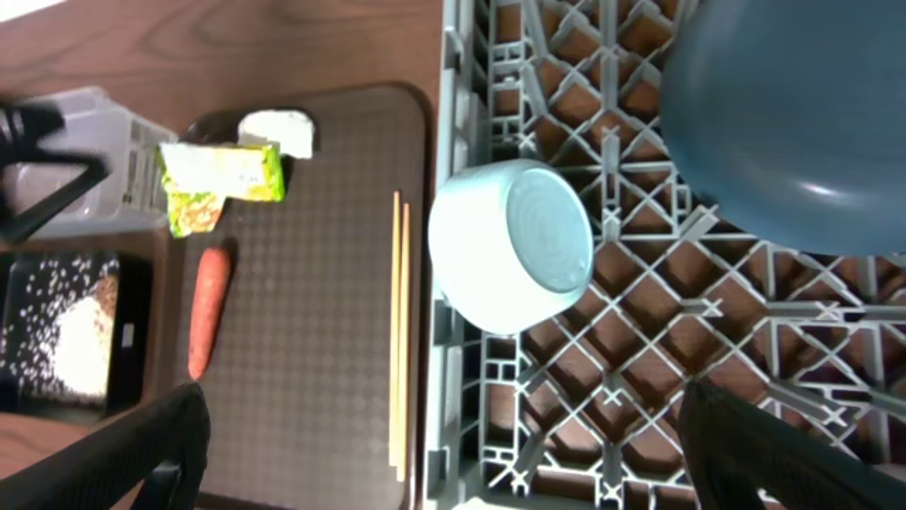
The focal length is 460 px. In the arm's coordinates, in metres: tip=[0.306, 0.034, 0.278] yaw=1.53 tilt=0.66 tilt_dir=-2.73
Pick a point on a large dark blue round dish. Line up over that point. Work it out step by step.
Large dark blue round dish: pixel (784, 85)
Spot straight below the gripper: (568, 351)
Offset right in the picture: about 0.128 m
Offset up in the picture: about 0.148 m
Picture right, in the arm's axes = (cos(yaw), sin(yaw)) = (cos(1.53), sin(1.53)) = (0.041, 0.999)
Picture up, in the arm's axes = (-sin(yaw), cos(yaw)) = (-0.999, 0.041)
Move = offset right * picture right + offset up * picture up = 0.128 * (0.041, 0.999) + 0.148 * (-0.999, 0.041) = (-0.143, 0.134) m
Goal = tip + move = (0.306, 0.034) + (-0.143, 0.134) = (0.163, 0.168) m
Distance to move = sqrt((-0.143)^2 + 0.134^2) = 0.196 m
Already lined up (within 0.02 m)? 0.196 >= 0.02, so no
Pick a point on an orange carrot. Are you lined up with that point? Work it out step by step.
Orange carrot: pixel (213, 282)
Spot straight below the gripper: (568, 351)
Offset right in the picture: about -0.339 m
Offset up in the picture: about 0.060 m
Picture right, in the arm's axes = (cos(yaw), sin(yaw)) = (cos(1.53), sin(1.53)) = (0.041, 0.999)
Picture up, in the arm's axes = (-sin(yaw), cos(yaw)) = (-0.999, 0.041)
Move = offset right * picture right + offset up * picture up = -0.339 * (0.041, 0.999) + 0.060 * (-0.999, 0.041) = (-0.074, -0.336) m
Goal = tip + move = (0.306, 0.034) + (-0.074, -0.336) = (0.232, -0.302) m
Distance to move = sqrt((-0.074)^2 + (-0.336)^2) = 0.344 m
Lined up (within 0.02 m)? 0.344 >= 0.02, so no
